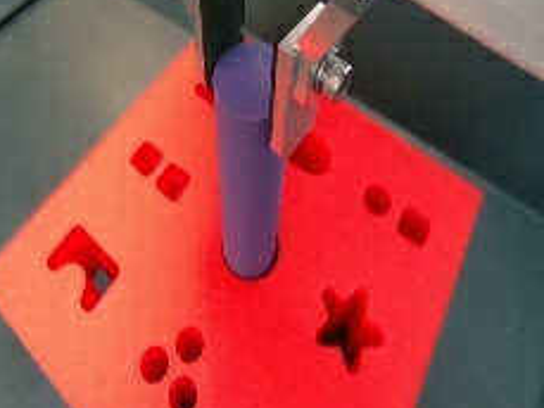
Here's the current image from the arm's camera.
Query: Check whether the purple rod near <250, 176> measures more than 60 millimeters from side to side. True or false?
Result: false
